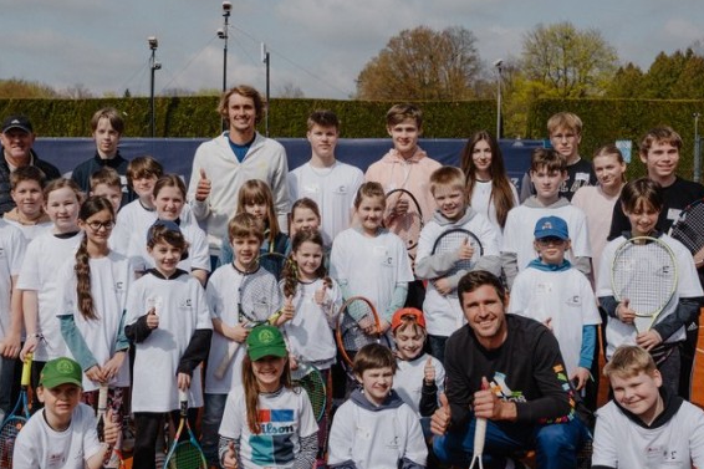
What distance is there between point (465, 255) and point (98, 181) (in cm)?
259

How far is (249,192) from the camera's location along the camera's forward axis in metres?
4.82

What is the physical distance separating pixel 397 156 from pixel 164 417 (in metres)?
2.66

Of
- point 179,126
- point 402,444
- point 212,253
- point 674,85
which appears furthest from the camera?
point 674,85

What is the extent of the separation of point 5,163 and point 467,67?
156ft

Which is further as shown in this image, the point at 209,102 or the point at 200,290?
the point at 209,102

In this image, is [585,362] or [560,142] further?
[560,142]

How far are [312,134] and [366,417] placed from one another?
231 centimetres

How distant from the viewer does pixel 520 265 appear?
16.6ft

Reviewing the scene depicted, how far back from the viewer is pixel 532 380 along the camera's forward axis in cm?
412

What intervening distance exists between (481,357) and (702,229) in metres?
1.86

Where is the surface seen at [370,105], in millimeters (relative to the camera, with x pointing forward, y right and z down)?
(27247, 649, -4708)

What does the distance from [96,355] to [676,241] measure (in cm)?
354

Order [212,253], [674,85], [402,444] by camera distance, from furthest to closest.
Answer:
[674,85], [212,253], [402,444]

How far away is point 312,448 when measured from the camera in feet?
13.3

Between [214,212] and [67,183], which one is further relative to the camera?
[214,212]

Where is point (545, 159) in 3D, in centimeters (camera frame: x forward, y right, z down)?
(504, 129, -50)

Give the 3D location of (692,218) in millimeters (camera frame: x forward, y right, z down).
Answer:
(4906, 2209, -105)

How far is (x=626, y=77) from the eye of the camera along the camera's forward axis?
5217 cm

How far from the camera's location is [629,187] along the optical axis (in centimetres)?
463

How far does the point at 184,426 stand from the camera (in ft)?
13.9

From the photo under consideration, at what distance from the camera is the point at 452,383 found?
4.19m

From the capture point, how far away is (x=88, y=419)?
3.86 meters
